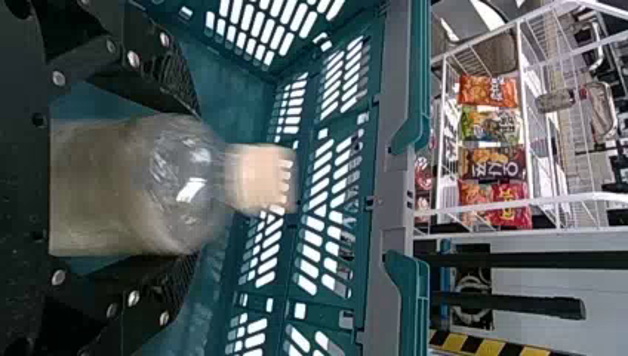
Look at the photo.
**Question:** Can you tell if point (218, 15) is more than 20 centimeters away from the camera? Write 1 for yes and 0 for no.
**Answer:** 1

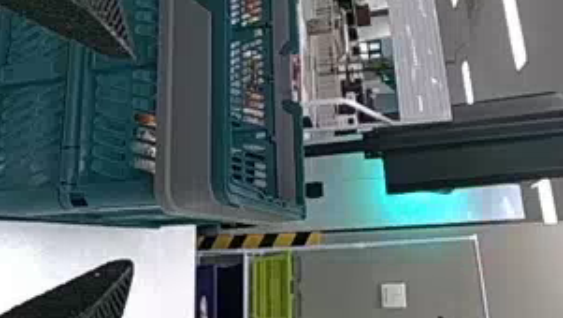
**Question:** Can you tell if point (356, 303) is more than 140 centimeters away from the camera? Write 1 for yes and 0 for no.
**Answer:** 1

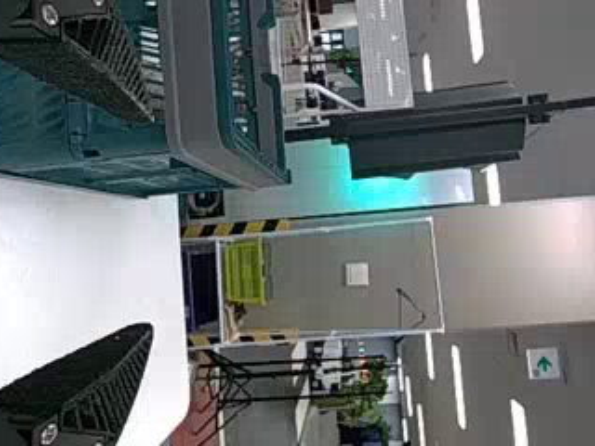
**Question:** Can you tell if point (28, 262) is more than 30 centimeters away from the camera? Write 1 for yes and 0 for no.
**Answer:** 1

